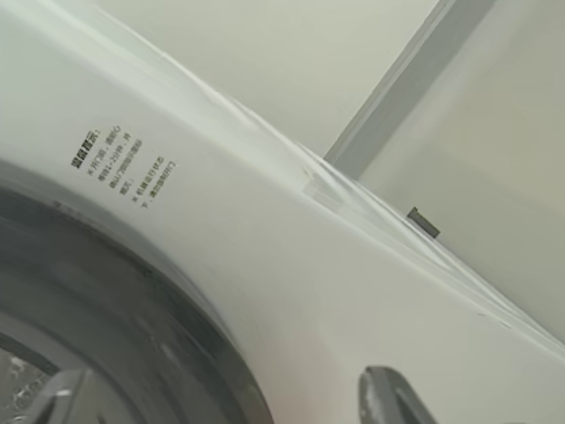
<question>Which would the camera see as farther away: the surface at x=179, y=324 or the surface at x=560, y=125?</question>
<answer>surface at x=560, y=125</answer>
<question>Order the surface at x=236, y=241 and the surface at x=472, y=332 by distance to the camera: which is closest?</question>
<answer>surface at x=236, y=241</answer>
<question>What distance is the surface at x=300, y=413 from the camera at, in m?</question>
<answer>0.413</answer>
